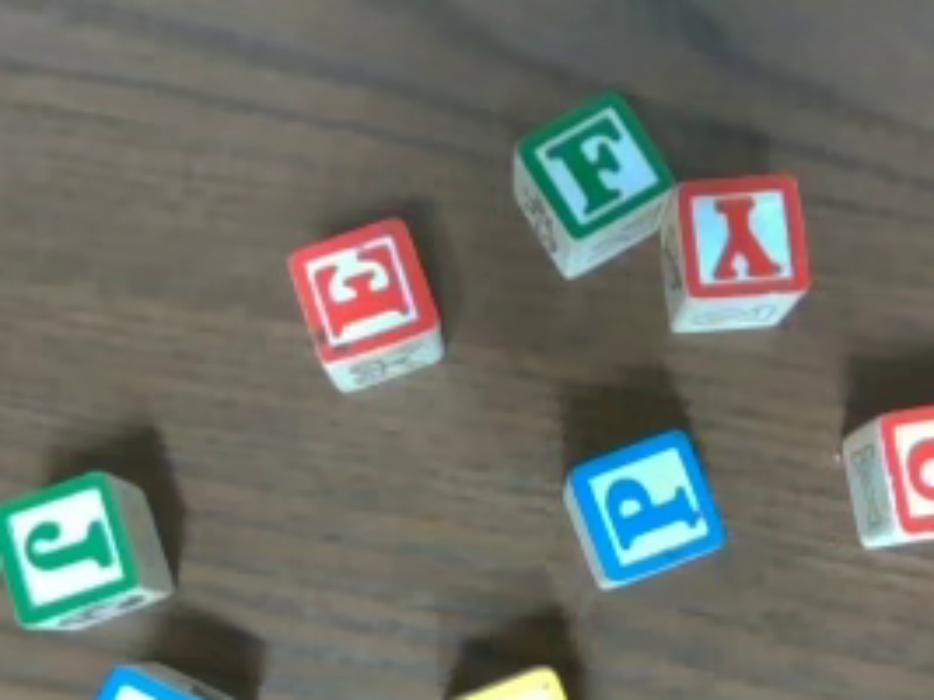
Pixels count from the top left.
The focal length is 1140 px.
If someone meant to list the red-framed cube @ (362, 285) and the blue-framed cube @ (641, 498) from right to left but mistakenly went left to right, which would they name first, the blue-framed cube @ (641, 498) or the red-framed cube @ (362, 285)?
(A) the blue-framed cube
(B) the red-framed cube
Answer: (B)
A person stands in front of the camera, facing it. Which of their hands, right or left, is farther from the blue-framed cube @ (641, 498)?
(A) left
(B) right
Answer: (B)
